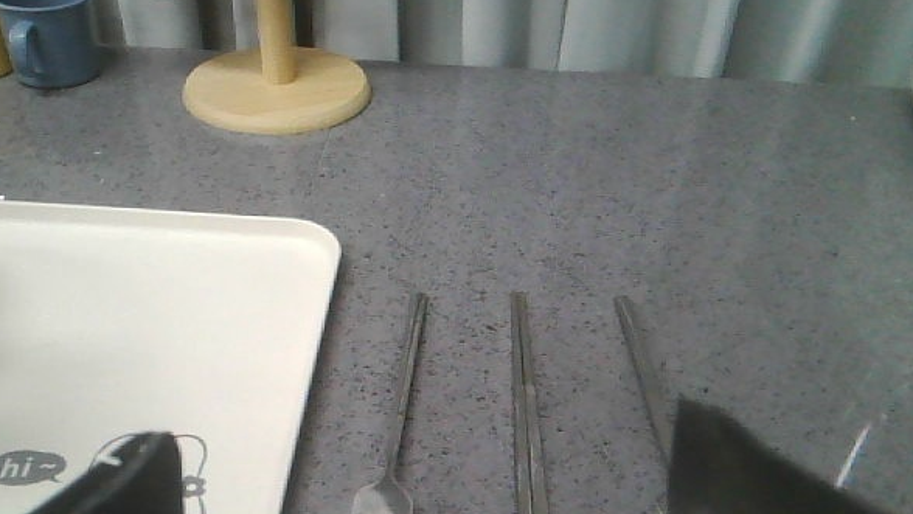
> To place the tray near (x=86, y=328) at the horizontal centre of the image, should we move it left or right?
right
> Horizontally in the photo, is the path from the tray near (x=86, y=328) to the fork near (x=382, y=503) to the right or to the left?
right
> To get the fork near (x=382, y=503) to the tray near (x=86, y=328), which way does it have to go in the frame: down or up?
up
